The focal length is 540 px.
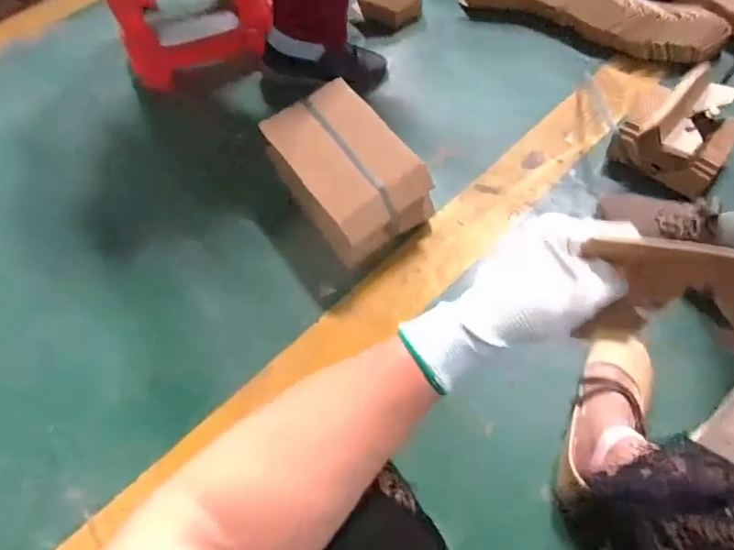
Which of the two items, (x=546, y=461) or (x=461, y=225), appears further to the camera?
(x=461, y=225)

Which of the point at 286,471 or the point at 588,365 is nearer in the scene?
the point at 286,471

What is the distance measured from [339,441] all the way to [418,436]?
0.510m

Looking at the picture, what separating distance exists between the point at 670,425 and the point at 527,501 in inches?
8.65

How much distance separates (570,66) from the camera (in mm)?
1031

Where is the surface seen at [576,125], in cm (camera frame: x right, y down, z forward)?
(39.9, -28.4, 97.1)

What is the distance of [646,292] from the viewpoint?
331 millimetres

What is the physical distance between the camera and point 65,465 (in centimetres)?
83.0

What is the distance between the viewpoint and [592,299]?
31.3 cm

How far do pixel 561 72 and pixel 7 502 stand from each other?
3.765 ft

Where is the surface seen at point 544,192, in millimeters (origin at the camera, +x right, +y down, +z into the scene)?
(310, -144, 906)

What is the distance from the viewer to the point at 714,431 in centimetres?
59.2

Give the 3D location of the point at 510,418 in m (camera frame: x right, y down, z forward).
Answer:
(0.203, 0.197, 0.761)

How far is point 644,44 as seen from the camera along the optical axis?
1.003 meters

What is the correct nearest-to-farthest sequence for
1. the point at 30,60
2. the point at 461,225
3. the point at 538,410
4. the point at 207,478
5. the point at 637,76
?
the point at 207,478 → the point at 538,410 → the point at 461,225 → the point at 637,76 → the point at 30,60

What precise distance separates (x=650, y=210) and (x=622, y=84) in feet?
1.133

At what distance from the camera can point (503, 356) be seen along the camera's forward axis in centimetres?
79.1

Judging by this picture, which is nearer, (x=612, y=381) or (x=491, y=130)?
(x=612, y=381)

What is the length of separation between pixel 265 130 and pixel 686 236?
2.153ft

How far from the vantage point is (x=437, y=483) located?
30.20 inches

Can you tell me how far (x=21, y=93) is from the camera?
3.708ft

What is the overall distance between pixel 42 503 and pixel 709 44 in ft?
4.399

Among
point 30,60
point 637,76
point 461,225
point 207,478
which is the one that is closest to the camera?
point 207,478
